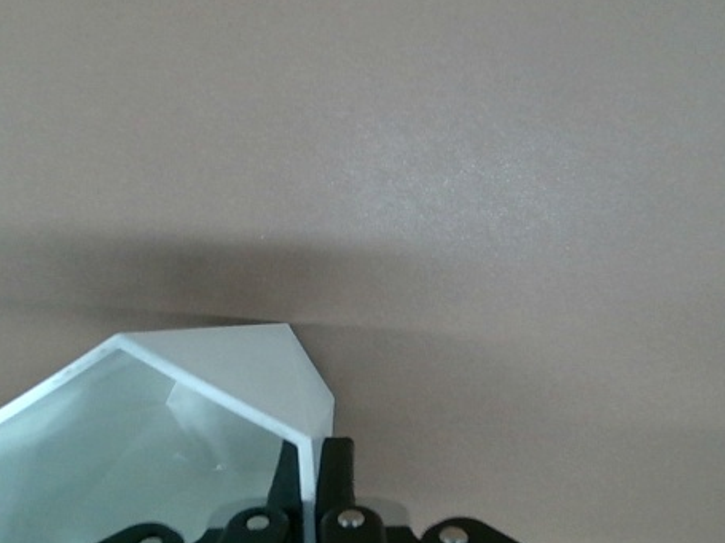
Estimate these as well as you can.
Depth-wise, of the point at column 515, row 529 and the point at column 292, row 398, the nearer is the point at column 292, row 398.
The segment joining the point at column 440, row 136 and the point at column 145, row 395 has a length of 0.136 m.
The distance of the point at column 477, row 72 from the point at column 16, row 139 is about 0.170 m.
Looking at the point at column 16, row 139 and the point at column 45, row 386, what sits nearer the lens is the point at column 45, row 386.
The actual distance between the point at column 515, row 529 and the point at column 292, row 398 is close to 0.123 m.
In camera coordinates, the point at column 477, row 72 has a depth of 0.221 m.
